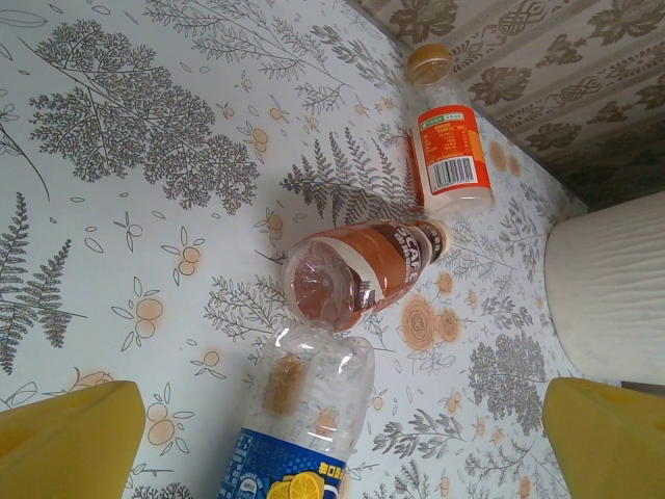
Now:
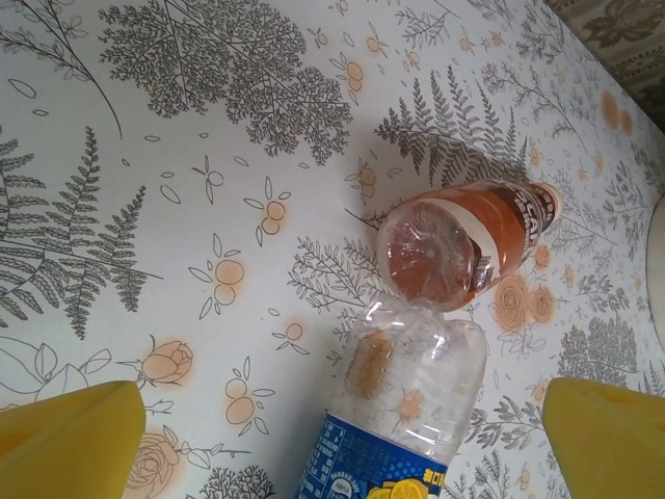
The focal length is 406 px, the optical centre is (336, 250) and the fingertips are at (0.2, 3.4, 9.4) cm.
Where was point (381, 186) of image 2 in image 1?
[288, 230]
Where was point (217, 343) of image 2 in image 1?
[139, 372]
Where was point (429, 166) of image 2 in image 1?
[332, 211]
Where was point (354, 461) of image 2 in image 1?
[259, 461]
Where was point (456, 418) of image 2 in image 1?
[351, 418]
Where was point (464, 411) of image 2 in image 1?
[357, 411]
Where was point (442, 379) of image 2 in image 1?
[336, 387]
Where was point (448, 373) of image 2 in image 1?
[340, 381]
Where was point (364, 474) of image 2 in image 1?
[267, 472]
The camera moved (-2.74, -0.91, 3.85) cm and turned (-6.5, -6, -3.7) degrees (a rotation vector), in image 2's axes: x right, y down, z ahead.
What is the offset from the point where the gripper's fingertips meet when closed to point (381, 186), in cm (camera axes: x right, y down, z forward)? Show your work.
In image 1: (288, 230)
Lens distortion: small
Corrected for the turn = (288, 230) rotated by (6.5, 6, 3.7) degrees = (333, 182)
Disparity in x = 333 − 381 = -48 px
Pixels from centre = 333 − 336 = -3 px
Depth = (focal length × move right − pixels from centre × move ahead) ÷ disparity = (406 × (-2.74) − (-3) × 3.85) ÷ (-48) = (-1112.44 − (-11.55)) ÷ (-48) = -1100.89 ÷ (-48) = 22.9 cm
Right of the camera = (x − centre x) × depth ÷ focal length = (381 − 336) × 22.9 ÷ 406 = 2.5 cm
Down from the camera = (y − centre y) × depth ÷ focal length = (186 − 250) × 22.9 ÷ 406 = -3.6 cm
From the fingertips = (right, down, depth) − fingertips = (2.5, -3.6, 22.9) − (0.2, 3.4, 9.4) = (2.3, -7.0, 13.5) cm
Would closing now pinch that exact spot? no
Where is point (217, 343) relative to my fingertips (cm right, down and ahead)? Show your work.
In image 1: (139, 372)
Lens distortion: small
Corrected for the turn = (139, 372) rotated by (6.5, 6, 3.7) degrees = (188, 308)
Disparity in y = 308 − 343 = -35 px
Pixels from centre = 308 − 250 = 58 px
Depth = (focal length × move down − pixels from centre × move ahead) ÷ disparity = (406 × (-0.91) − 58 × 3.85) ÷ (-35) = (-369.46 − 223.3) ÷ (-35) = -592.76 ÷ (-35) = 16.9 cm
Right of the camera = (x − centre x) × depth ÷ focal length = (217 − 336) × 16.9 ÷ 406 = -5.0 cm
Down from the camera = (y − centre y) × depth ÷ focal length = (343 − 250) × 16.9 ÷ 406 = 3.9 cm
From the fingertips = (right, down, depth) − fingertips = (-5.0, 3.9, 16.9) − (0.2, 3.4, 9.4) = (-5.2, 0.5, 7.5) cm
Would closing now pinch that exact spot? no
